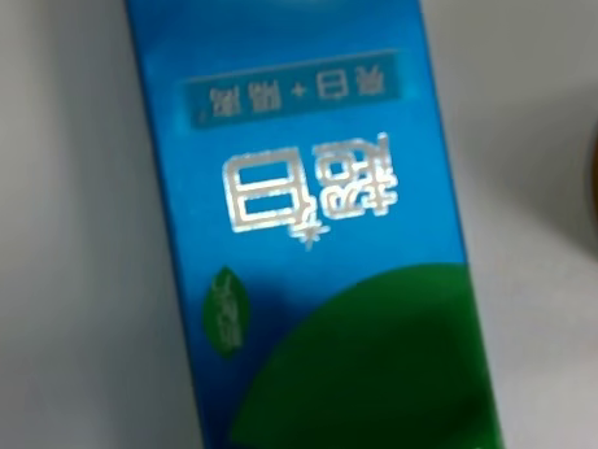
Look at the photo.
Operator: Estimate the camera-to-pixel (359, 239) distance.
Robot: The depth is 14.6 cm.
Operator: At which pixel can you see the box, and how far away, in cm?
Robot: (313, 267), 14.4 cm
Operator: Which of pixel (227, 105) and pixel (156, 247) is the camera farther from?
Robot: Pixel (156, 247) lies farther out.
